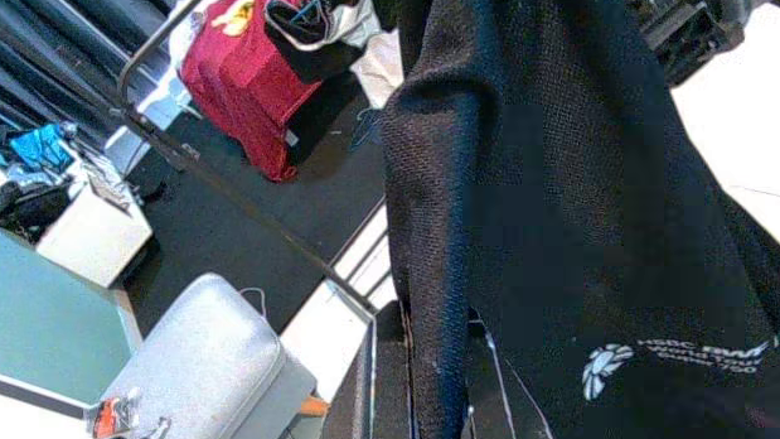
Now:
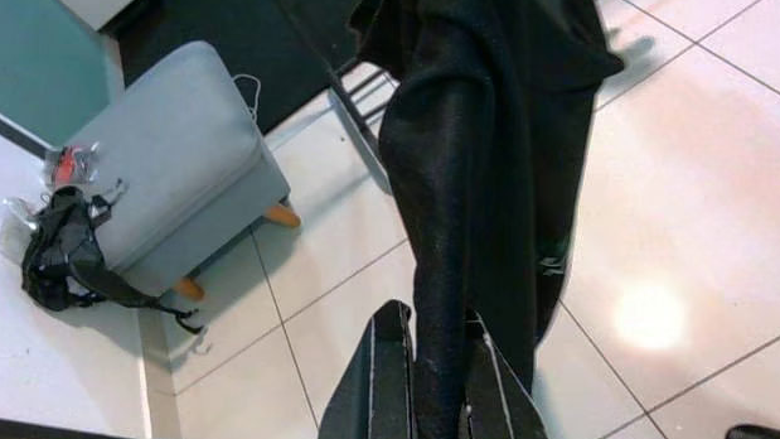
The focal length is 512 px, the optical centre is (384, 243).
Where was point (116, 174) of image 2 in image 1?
[157, 413]
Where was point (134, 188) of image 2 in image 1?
[176, 421]
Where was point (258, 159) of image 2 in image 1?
[284, 361]
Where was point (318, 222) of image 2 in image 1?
hidden
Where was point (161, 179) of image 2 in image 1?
[201, 406]
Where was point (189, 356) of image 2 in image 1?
out of view
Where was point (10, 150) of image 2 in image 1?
[52, 420]
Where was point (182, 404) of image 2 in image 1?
out of view
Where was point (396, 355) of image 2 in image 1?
on the gripper
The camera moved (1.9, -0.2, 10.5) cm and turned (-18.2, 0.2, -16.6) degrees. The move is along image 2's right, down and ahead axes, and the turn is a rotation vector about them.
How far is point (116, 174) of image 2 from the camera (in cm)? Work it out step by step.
Same point in image 1: (157, 413)
Lens distortion: small
With the camera's turn undone = (157, 413) rotated by (18.2, -0.2, 16.6) degrees = (147, 178)
Disparity in x = 147 - 116 = 31 px
Pixels from centre = 147 - 384 = -237 px
Depth = (focal length * move right - pixels from centre * move ahead) / disparity = (512 * 1.9 - (-237) * 10.5) / 31 = (972.8 - (-2488.5)) / 31 = 3461.3 / 31 = 111.7 cm
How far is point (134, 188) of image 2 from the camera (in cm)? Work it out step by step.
Same point in image 1: (176, 421)
Lens distortion: small
With the camera's turn undone = (176, 421) rotated by (18.2, -0.2, 16.6) degrees = (164, 191)
Disparity in x = 164 - 134 = 30 px
Pixels from centre = 164 - 384 = -220 px
Depth = (focal length * move right - pixels from centre * move ahead) / disparity = (512 * 1.9 - (-220) * 10.5) / 30 = (972.8 - (-2310)) / 30 = 3282.8 / 30 = 109.4 cm
